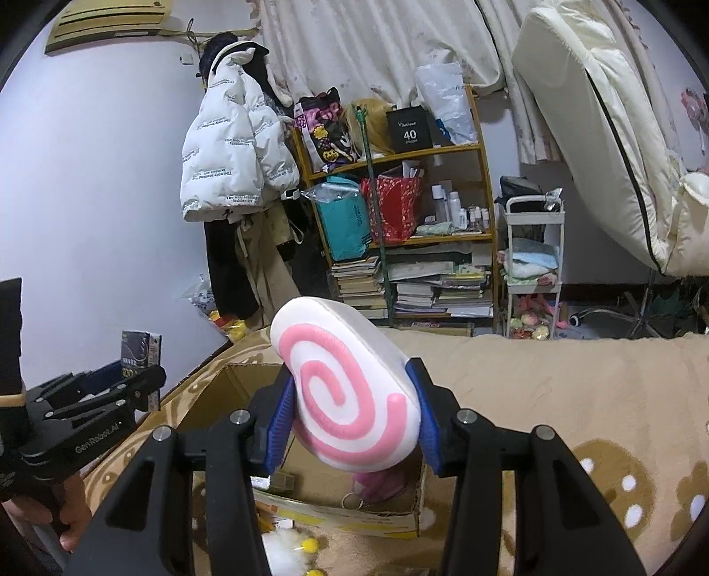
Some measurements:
As for the surface at (153,277) and the surface at (328,363), the farther away is the surface at (153,277).
Relative to the camera, the surface at (327,455) sits at a depth of 3.7 inches.
From the look of it, the surface at (388,178) is 35.8 inches from the camera.
Measured in 3D, the distance from the surface at (432,127) to the surface at (571,273) is 36.2 inches.
